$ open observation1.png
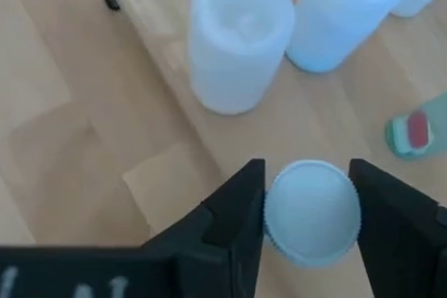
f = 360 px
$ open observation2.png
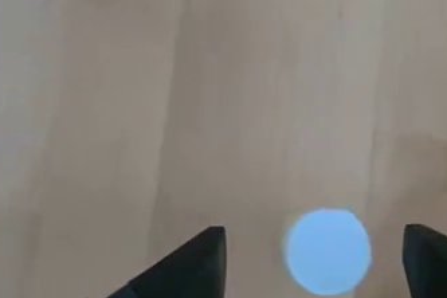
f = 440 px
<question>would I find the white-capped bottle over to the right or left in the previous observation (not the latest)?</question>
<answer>right</answer>
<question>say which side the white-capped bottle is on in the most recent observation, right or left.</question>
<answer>right</answer>
